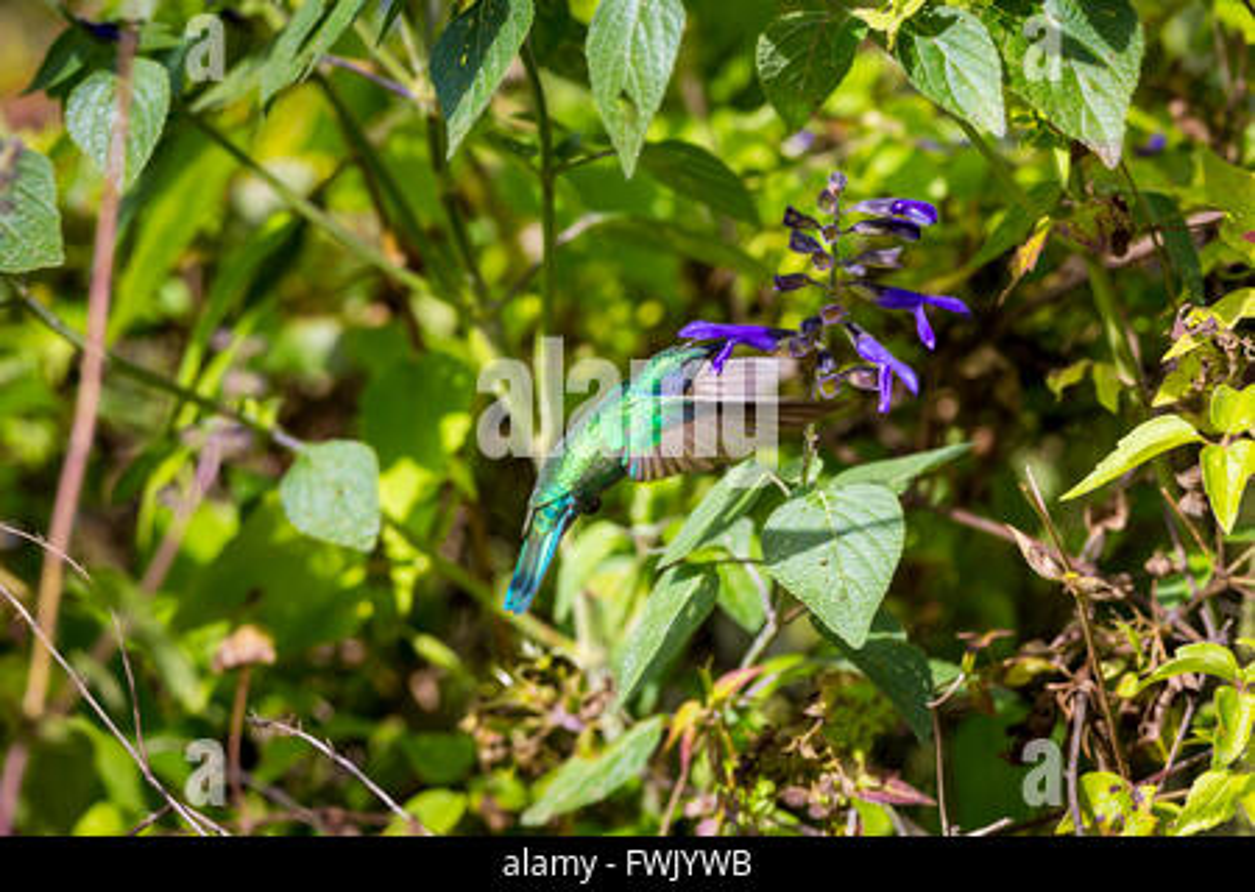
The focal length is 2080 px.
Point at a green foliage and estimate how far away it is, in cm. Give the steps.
Position in the image: (838, 553)
Edge pixels: (829, 483), (846, 642)
Size in the image = √((846 − 829)² + (642 − 483)²) = 160 px
Actual size ≈ 4.0 cm
Depth = focal length × actual size ÷ size in the image = 2080 × 4.0 ÷ 160 = 52.0 cm
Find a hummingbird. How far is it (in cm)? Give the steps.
Position in the image: (656, 439)
Edge pixels: (506, 595), (790, 333)
Size in the image = √((790 − 506)² + (595 − 333)²) = 386 px
Actual size ≈ 10.3 cm
Depth = focal length × actual size ÷ size in the image = 2080 × 10.3 ÷ 386 = 55.5 cm
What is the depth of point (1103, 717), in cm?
60.6
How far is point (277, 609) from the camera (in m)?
0.786
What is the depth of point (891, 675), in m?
0.587
